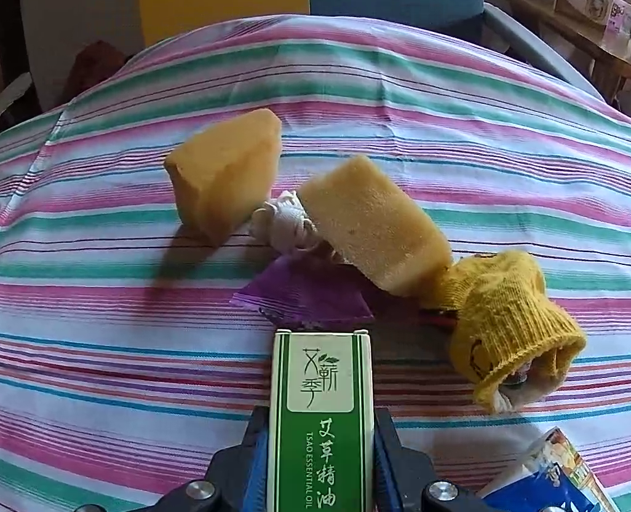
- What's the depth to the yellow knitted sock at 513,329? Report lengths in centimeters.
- It's roughly 11.7 cm from the lens.
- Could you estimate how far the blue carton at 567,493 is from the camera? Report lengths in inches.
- Depth: 3.9 in.
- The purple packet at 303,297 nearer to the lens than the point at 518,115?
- yes
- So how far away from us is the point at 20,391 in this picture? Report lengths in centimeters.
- 16.0 cm.
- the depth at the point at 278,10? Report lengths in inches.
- That's 27.0 in.
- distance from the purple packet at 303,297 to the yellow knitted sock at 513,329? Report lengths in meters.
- Roughly 0.081 m in a straight line.
